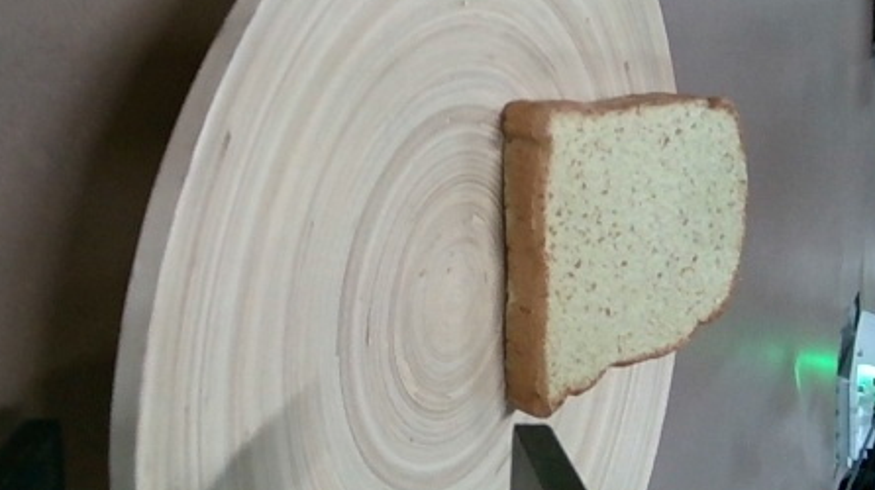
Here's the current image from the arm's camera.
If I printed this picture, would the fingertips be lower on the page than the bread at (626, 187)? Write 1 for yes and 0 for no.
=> 1
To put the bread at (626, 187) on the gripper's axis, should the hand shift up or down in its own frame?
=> up
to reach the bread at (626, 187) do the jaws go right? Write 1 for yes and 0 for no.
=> 1
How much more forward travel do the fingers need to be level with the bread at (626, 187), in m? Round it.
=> 0.13
